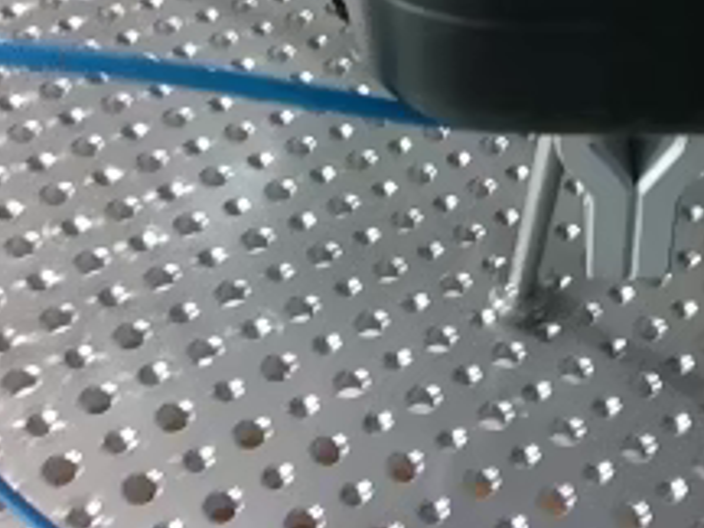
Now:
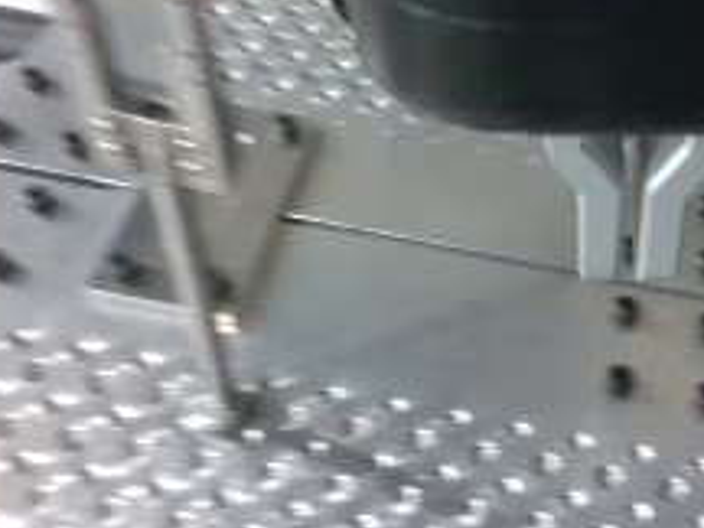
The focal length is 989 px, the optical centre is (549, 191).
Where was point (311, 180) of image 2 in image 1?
out of view
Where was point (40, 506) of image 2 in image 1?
out of view
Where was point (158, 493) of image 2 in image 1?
out of view
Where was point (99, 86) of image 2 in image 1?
out of view
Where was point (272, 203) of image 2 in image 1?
out of view
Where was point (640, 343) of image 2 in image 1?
out of view
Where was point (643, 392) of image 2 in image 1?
out of view
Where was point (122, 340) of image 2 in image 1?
out of view
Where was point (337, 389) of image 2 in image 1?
out of view
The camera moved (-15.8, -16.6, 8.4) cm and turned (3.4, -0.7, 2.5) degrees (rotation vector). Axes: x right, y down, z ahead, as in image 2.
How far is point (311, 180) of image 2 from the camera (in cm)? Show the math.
Same point in image 1: out of view, so can't triangulate
Depth: about 38.1 cm
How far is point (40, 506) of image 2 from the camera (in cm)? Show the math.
Same point in image 1: out of view, so can't triangulate
Depth: about 28.3 cm
